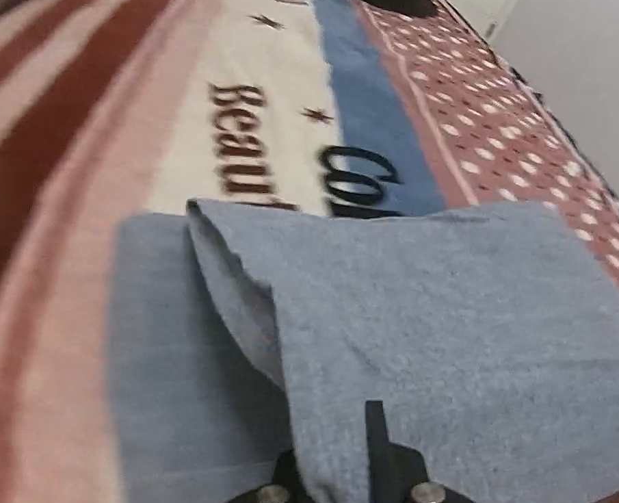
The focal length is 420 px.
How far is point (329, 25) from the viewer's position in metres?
0.54

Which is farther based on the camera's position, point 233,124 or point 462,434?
point 233,124

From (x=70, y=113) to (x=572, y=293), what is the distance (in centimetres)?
39.2

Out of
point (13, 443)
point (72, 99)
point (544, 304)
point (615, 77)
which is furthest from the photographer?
point (615, 77)

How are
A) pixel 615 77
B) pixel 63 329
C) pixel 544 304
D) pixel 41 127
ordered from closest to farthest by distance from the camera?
pixel 63 329 → pixel 544 304 → pixel 41 127 → pixel 615 77

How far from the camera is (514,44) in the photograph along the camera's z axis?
224.2cm

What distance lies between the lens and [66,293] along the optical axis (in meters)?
0.19

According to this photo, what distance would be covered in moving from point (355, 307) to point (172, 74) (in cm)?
31.3

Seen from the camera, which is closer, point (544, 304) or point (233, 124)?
point (544, 304)

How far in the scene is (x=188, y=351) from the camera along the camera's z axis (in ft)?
0.55

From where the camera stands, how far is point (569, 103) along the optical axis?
1.81 meters

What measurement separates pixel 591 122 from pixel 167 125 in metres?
2.09

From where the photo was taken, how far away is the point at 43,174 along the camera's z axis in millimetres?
244

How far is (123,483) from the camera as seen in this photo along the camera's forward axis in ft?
0.47

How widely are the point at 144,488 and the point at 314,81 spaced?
0.38 meters

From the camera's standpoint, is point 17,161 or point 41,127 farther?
point 41,127

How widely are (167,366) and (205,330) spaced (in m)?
0.02

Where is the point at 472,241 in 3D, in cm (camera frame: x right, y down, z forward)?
(9.1, -0.7, 22.4)

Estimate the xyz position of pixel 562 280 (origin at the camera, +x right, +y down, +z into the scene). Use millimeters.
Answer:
(154, 14, 222)

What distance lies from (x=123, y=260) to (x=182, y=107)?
0.18 meters

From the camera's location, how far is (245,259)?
0.15 meters

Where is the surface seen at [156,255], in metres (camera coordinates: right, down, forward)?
(-0.075, 0.001, 0.196)

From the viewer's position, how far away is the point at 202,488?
0.425 feet
